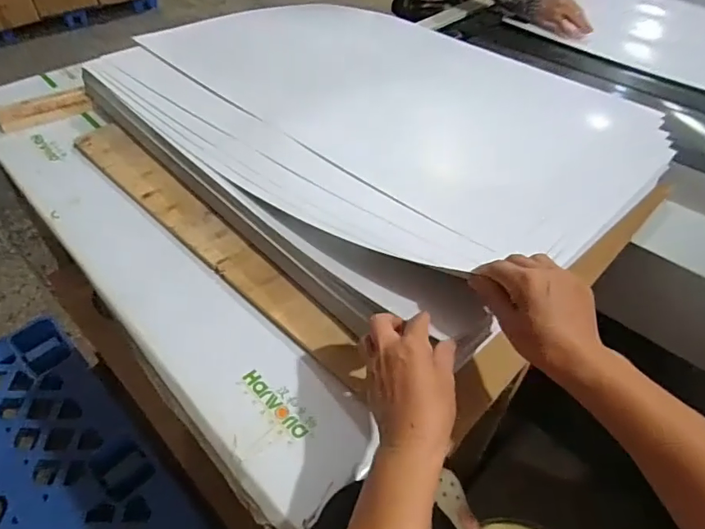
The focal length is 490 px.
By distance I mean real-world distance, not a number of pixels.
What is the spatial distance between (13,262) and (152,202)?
135.0 centimetres

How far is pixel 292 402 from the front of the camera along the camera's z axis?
511 mm

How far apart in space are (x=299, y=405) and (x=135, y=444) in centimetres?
85.0

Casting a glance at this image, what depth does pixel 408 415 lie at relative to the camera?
369 mm

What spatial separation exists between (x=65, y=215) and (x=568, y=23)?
3.809ft

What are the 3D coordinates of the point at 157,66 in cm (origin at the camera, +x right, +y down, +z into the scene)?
(-36.2, -36.7, 90.6)

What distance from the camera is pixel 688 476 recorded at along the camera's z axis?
0.309m

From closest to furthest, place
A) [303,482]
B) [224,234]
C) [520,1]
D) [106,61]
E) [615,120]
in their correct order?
[303,482] → [224,234] → [615,120] → [106,61] → [520,1]

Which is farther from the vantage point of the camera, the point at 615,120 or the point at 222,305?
the point at 615,120

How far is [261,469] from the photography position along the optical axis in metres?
0.461

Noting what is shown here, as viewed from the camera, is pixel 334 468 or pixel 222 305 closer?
pixel 334 468

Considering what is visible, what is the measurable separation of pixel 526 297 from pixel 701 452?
5.81 inches

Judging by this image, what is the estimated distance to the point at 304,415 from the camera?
1.648ft

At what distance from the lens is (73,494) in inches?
43.57

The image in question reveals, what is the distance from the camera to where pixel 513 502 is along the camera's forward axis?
1.151 m

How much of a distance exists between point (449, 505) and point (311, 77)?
0.828 metres

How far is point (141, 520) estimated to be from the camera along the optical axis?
3.526 ft

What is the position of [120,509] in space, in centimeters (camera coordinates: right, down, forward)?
(-51.6, 54.4, 108.6)

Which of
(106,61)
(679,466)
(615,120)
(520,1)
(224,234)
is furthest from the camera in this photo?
(520,1)

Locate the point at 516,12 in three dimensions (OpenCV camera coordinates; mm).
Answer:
(413, -633, 1231)

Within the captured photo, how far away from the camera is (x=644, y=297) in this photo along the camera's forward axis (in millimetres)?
706

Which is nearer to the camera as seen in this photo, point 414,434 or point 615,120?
point 414,434

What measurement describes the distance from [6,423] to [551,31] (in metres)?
1.665
